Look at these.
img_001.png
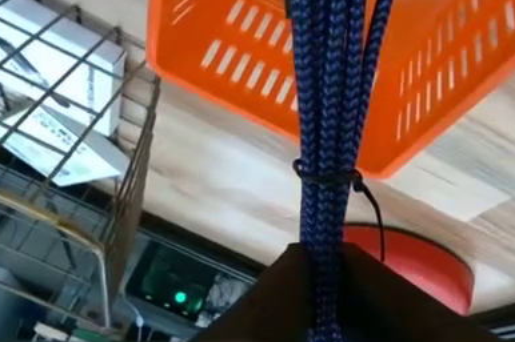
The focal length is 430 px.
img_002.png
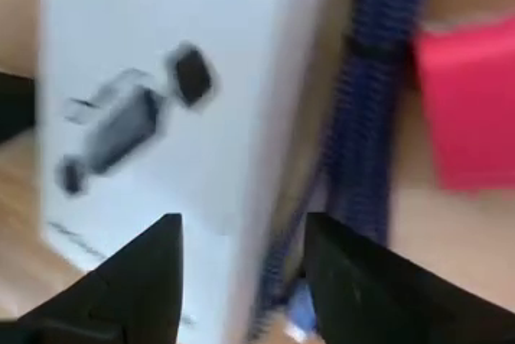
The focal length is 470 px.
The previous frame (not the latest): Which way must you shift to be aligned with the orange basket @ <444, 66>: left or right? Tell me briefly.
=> right
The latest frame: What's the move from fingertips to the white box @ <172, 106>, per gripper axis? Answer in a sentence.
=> The fingertips need to go 1.8 centimetres to the left, 2.7 centimetres up and 1.7 centimetres forward.
